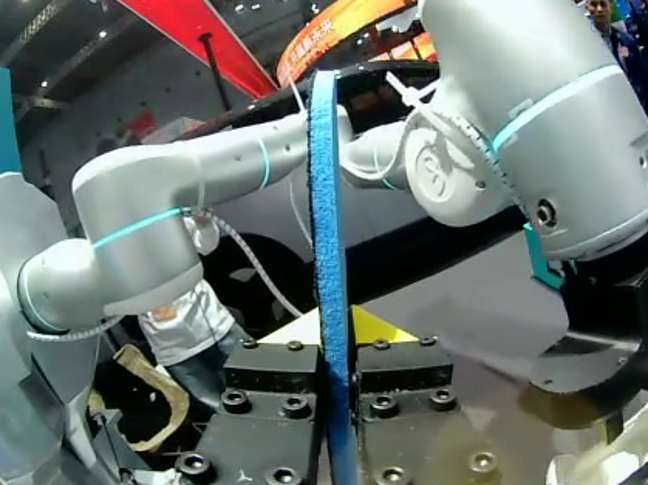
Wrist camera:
Can you see whether pixel column 234, row 51 or pixel column 96, row 187 is farther from the camera?
Answer:
Pixel column 234, row 51.
Ranking pixel column 509, row 325 and pixel column 484, row 257 by distance from the camera, which comes out farther?
Answer:
Pixel column 484, row 257.
Do you think pixel column 231, row 332 or pixel column 85, row 99 is closer to the camera?
Answer:
Pixel column 231, row 332.
Is pixel column 237, row 44 out past 200 centimetres from the camera?
Answer:
Yes.
Distance of pixel column 96, row 187 relative to pixel column 509, row 325? (in centimeters)
Answer:
About 74 centimetres.
